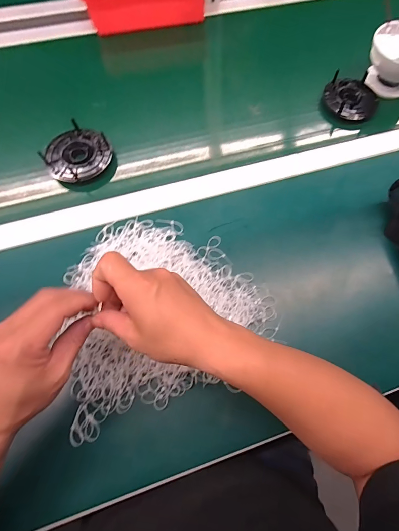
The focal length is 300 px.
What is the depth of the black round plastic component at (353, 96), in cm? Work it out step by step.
Opposite edges: (320, 100), (379, 100)
Physical span ≈ 11.1 cm
Apparent span = 379 − 320 = 59 px
Depth = focal length × physical span ÷ apparent span = 300 × 11.1 ÷ 59 = 56.4 cm
